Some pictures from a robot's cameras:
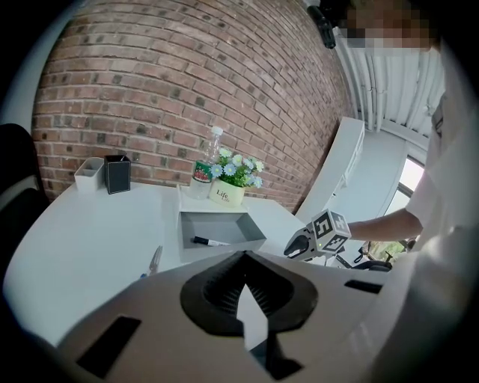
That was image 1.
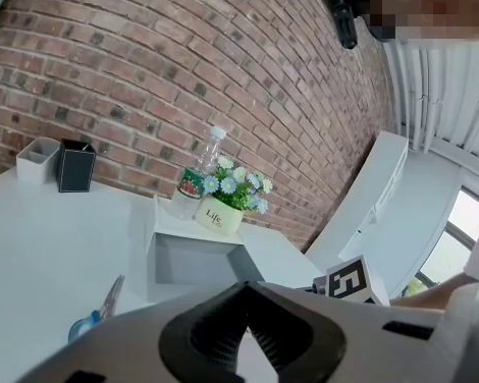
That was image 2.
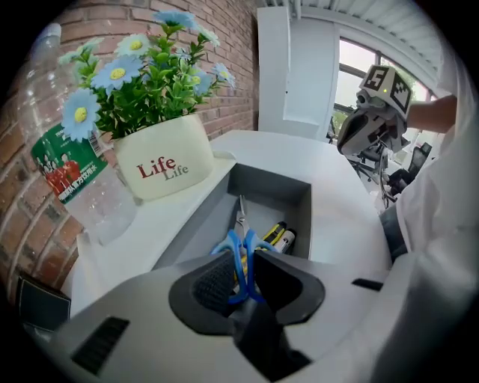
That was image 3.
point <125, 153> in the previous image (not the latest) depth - 16.6 in.
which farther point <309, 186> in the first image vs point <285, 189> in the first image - Point <309, 186> in the first image.
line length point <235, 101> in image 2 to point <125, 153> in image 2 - 16.2 in.
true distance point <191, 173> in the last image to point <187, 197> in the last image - 1.1 in.
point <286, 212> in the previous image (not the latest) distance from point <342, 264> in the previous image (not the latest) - 31.0 in.
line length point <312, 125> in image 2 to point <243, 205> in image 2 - 25.6 in.
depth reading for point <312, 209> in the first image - 45.2 in.
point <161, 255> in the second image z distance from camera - 11.4 in.
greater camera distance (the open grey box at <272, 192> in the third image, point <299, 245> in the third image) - The open grey box at <272, 192> in the third image.
